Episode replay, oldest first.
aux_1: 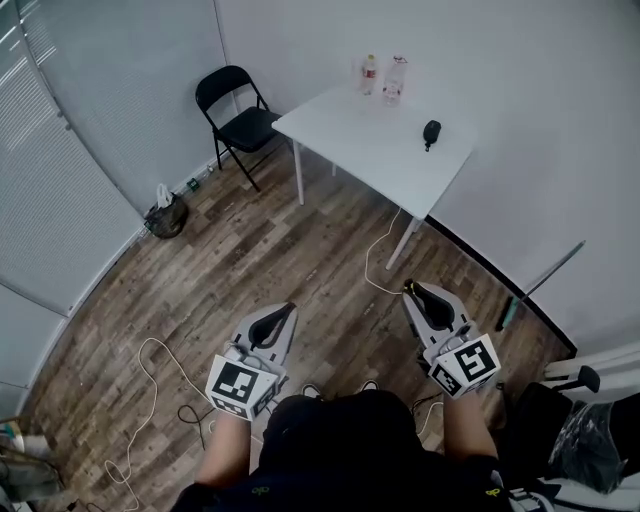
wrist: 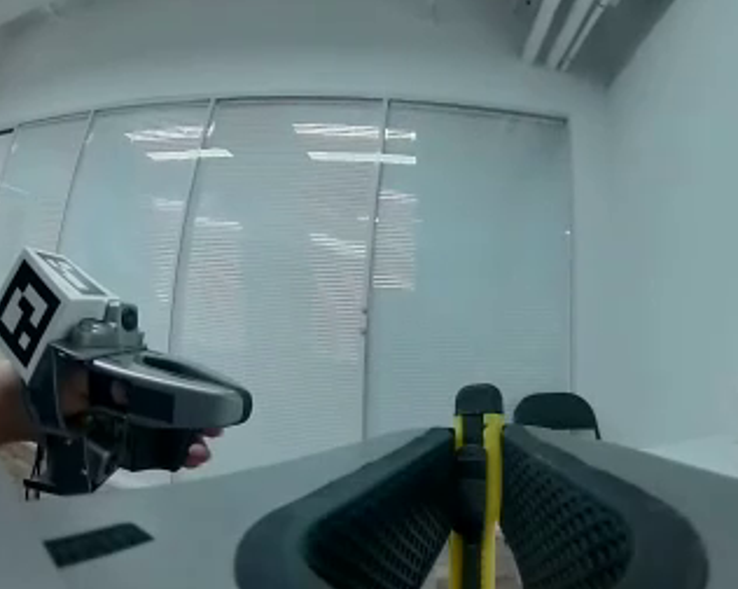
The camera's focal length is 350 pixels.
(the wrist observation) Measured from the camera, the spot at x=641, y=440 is 1.34 meters away.
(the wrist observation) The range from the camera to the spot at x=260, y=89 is 2.13 meters.
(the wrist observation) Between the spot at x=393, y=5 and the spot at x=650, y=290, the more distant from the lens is the spot at x=393, y=5.
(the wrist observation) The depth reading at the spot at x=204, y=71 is 2.23 meters.
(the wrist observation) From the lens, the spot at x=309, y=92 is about 2.07 meters away.
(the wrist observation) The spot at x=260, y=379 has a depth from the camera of 1.99 meters.
